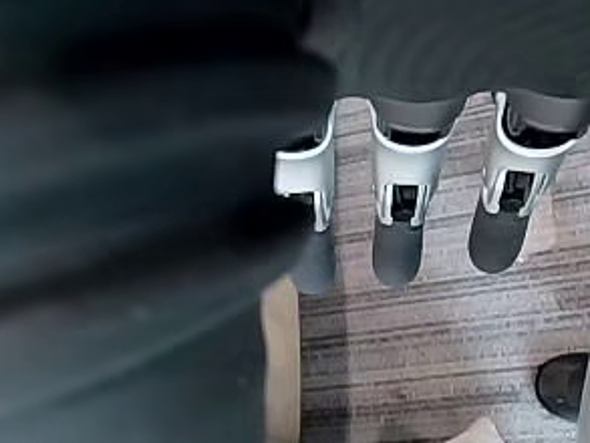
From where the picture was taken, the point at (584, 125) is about 11 cm away.
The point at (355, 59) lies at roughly 8 cm from the camera.
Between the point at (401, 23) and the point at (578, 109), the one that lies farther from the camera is the point at (578, 109).
